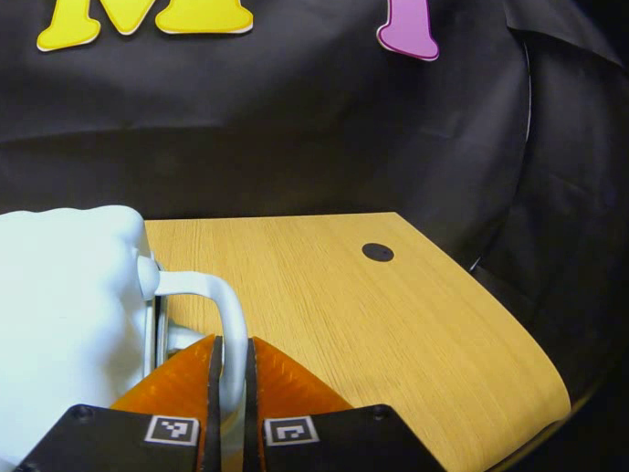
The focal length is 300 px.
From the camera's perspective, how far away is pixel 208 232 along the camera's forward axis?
16.75 inches

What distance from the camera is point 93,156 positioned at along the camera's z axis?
32.6cm

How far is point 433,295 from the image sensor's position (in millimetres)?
385

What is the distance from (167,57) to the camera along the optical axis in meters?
0.286

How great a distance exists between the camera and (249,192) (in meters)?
0.459

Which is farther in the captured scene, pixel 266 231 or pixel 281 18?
pixel 266 231

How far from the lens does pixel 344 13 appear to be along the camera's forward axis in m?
0.320

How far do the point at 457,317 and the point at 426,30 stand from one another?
1.730ft

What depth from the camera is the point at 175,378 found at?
0.302 ft

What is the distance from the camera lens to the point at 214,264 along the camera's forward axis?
0.363 m

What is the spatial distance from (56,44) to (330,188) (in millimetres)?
541

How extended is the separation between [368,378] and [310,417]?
0.212m

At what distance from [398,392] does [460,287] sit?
234mm

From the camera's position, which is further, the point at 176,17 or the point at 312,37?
the point at 312,37

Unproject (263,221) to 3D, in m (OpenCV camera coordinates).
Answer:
(-0.085, -0.028, 0.480)

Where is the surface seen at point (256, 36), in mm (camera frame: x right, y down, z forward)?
(-59, -316, 309)

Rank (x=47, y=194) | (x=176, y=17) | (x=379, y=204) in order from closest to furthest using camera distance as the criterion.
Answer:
(x=176, y=17) < (x=47, y=194) < (x=379, y=204)

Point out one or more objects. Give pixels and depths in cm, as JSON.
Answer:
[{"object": "table", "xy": [388, 342], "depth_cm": 30.0}, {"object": "suitcase", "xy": [14, 333], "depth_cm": 6.7}]
